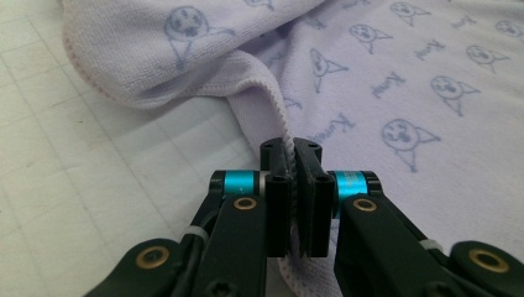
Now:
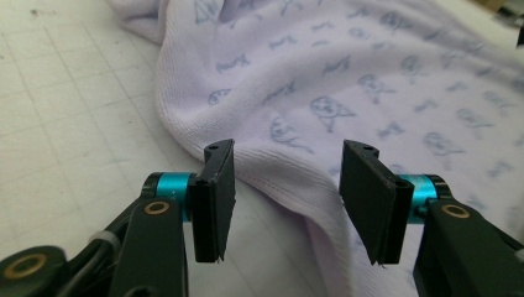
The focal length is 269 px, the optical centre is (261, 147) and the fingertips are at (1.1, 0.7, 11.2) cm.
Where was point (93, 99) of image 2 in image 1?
[38, 101]
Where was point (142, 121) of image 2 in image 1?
[95, 120]
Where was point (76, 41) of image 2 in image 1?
[19, 37]
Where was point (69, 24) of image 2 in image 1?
[12, 19]
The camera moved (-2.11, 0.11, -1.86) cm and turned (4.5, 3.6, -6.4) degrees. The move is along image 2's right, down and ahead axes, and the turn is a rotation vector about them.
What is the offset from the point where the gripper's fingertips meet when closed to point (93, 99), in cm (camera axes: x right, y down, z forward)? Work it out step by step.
Same point in image 1: (38, 101)
Lens distortion: small
Without the rotation = (38, 101) rotated by (-4.5, -3.6, 6.4) degrees = (17, 94)
Shift in x = 17 − 93 = -76 px
Pixels from centre = 17 − 261 = -244 px
Depth = (focal length × move right − pixels from centre × move ahead) / shift = (269 × (-2.11) − (-244) × (-1.86)) / (-76) = (-567.59 − 453.84) / (-76) = -1021.43 / (-76) = 13.4 cm
Right of the camera = (x − centre x) × depth / focal length = (93 − 261) × 13.4 / 269 = -8.4 cm
Down from the camera = (y − centre y) × depth / focal length = (99 − 147) × 13.4 / 269 = -2.4 cm
Offset = (right, down, depth) − fingertips = (-8.4, -2.4, 13.4) − (1.1, 0.7, 11.2) = (-9.5, -3.1, 2.2) cm
Between the fingers? no
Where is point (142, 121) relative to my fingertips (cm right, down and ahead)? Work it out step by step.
Same point in image 1: (95, 120)
Lens distortion: small
Without the rotation = (95, 120) rotated by (-4.5, -3.6, 6.4) degrees = (75, 121)
Shift in x = 75 − 142 = -67 px
Pixels from centre = 75 − 261 = -186 px
Depth = (focal length × move right − pixels from centre × move ahead) / shift = (269 × (-2.11) − (-186) × (-1.86)) / (-67) = (-567.59 − 345.96) / (-67) = -913.55 / (-67) = 13.6 cm
Right of the camera = (x − centre x) × depth / focal length = (142 − 261) × 13.6 / 269 = -6.0 cm
Down from the camera = (y − centre y) × depth / focal length = (121 − 147) × 13.6 / 269 = -1.3 cm
Offset = (right, down, depth) − fingertips = (-6.0, -1.3, 13.6) − (1.1, 0.7, 11.2) = (-7.1, -2.0, 2.4) cm
Between the fingers? no
